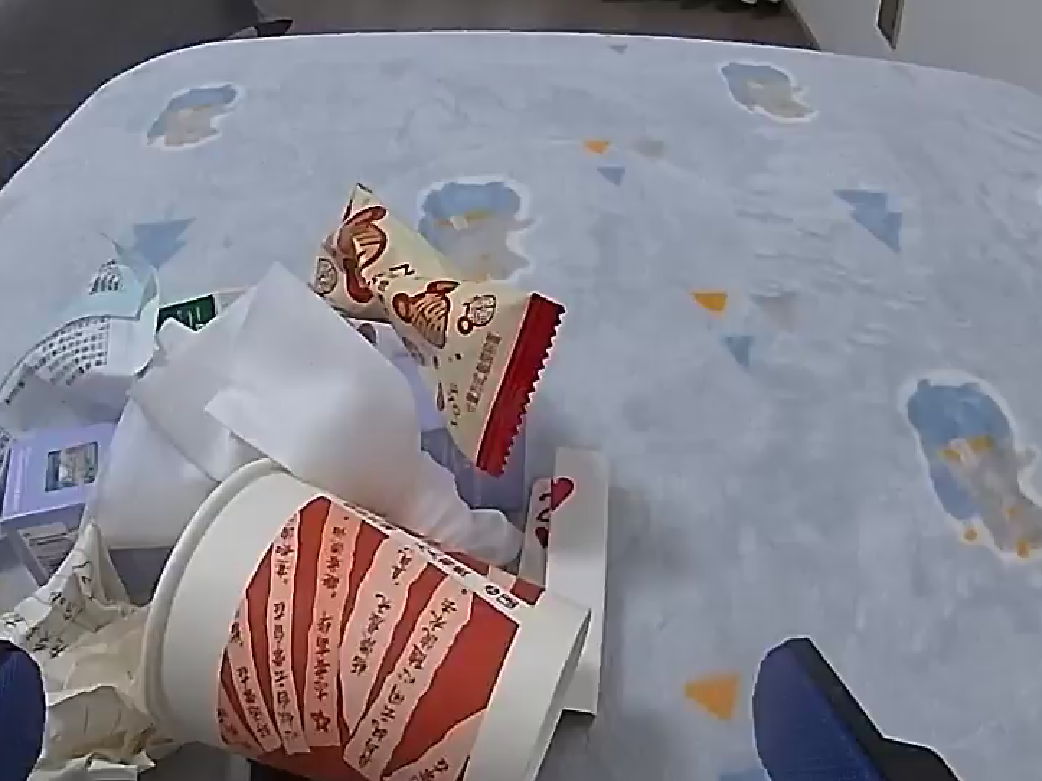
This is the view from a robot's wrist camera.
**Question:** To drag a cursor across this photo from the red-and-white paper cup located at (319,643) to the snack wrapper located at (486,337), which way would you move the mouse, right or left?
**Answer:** right

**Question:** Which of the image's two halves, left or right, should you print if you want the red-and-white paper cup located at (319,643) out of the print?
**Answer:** right

